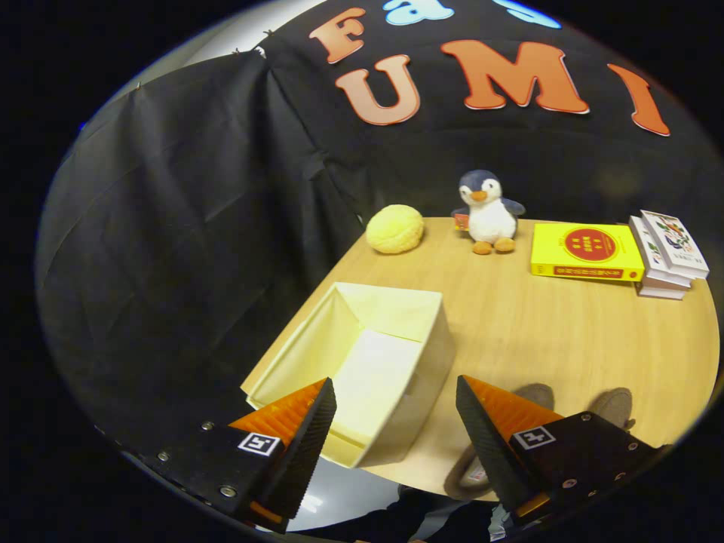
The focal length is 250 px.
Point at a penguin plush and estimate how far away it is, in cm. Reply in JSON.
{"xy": [490, 213], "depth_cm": 53.1}
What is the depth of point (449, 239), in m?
0.67
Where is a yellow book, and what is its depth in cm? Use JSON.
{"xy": [585, 253], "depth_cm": 40.3}
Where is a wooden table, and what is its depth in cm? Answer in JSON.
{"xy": [556, 332], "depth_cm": 36.7}
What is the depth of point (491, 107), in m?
0.48
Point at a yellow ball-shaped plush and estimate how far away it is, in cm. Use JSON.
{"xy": [394, 228], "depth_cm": 63.6}
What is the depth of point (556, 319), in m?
0.38
